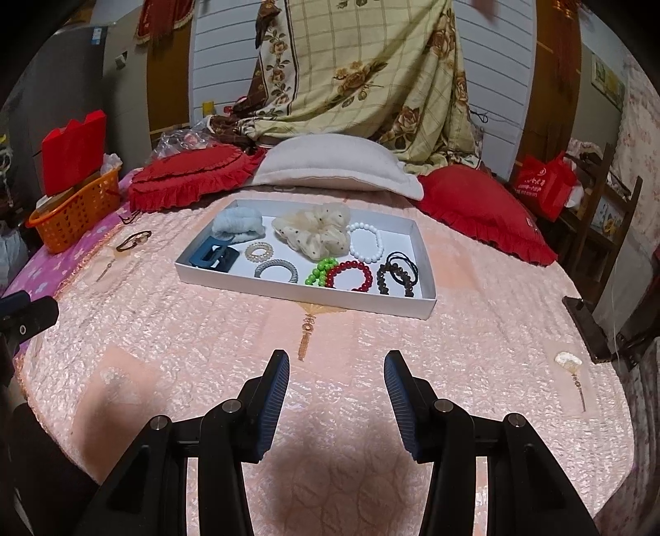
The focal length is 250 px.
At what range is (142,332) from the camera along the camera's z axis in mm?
244

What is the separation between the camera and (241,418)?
72 millimetres

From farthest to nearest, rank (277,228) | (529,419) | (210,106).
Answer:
(210,106)
(277,228)
(529,419)

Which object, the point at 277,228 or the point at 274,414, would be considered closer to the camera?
the point at 274,414

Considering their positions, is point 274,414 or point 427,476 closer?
point 274,414

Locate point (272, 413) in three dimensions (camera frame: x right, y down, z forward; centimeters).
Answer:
(-2.3, 4.5, 8.6)

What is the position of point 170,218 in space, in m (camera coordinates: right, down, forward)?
(-0.340, -0.158, 0.442)

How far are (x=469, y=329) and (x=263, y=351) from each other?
0.249 metres

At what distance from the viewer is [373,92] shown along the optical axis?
753 millimetres

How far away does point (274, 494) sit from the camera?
14.9cm

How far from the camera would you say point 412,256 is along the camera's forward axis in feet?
1.304

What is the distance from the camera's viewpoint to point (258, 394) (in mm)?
85

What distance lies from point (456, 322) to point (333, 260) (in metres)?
0.187

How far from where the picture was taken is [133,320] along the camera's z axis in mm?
254

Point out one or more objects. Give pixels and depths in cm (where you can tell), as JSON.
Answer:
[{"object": "pale blue scrunchie", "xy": [238, 222], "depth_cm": 36.7}, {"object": "white tray", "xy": [297, 294], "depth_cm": 30.1}, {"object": "red bead bracelet", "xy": [351, 276]}, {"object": "white bead bracelet", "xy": [365, 242]}, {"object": "cream scrunchie", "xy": [318, 233], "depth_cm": 36.7}, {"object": "white pillow", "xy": [338, 165], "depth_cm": 49.9}]

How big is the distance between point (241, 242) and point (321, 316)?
0.644ft

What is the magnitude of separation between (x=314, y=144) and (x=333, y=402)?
0.554m

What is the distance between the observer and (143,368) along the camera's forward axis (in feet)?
0.694
